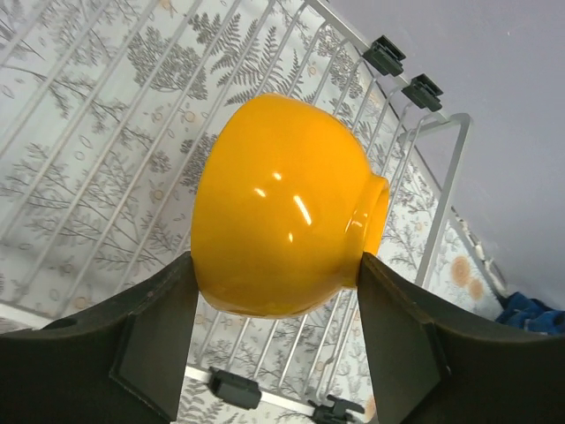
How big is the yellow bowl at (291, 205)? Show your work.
True size ~ 9.3 cm
Edge pixels: (263, 317), (315, 107)
Apparent size = sqrt((315 - 263)**2 + (317 - 107)**2) = 216 px
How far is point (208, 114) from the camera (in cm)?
29.9
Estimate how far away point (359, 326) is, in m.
0.37
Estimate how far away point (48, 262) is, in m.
0.24
